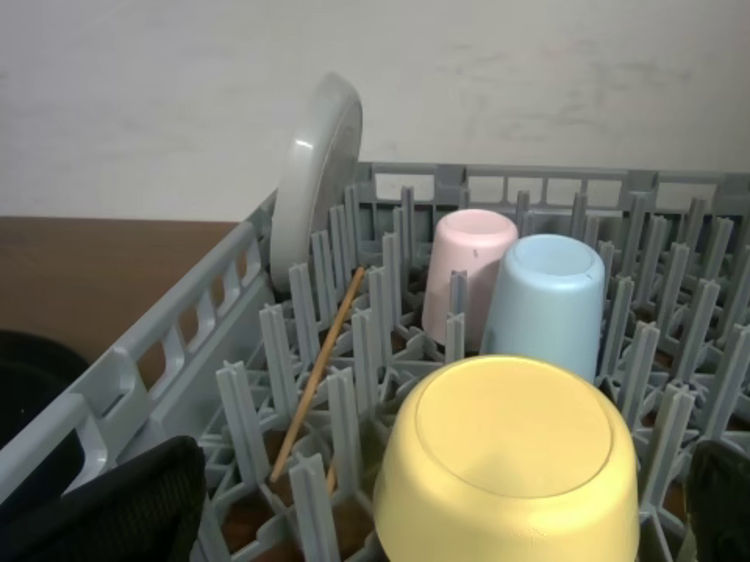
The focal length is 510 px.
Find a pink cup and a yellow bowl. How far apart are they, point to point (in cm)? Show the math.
Pink cup: pixel (475, 234), depth ≈ 34.2 cm
Yellow bowl: pixel (507, 486), depth ≈ 18.1 cm
Offset across the image ≈ 10.4 cm
Depth offset = 34.2 - 18.1 = 16.1 cm
Straight-line distance = √(offset across the image² + depth offset²) = √(10.4² + 16.1²) = 19.2 cm
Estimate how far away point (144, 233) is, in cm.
61.1
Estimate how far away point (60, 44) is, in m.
0.557
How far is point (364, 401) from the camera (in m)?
0.324
